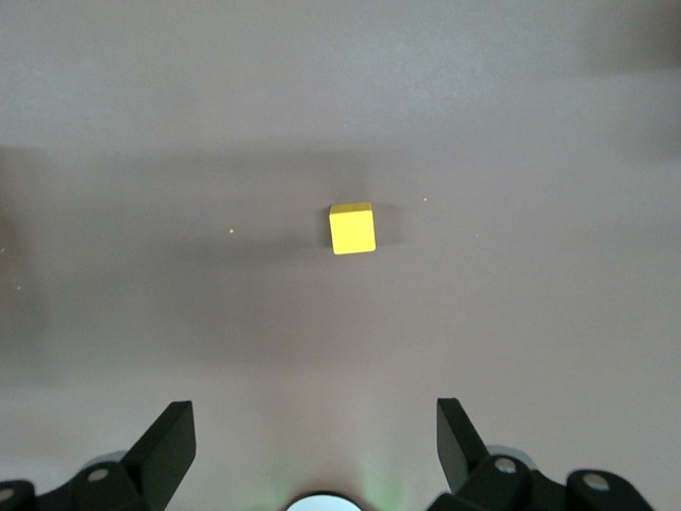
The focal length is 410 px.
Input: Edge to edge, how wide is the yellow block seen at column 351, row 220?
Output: around 48 mm
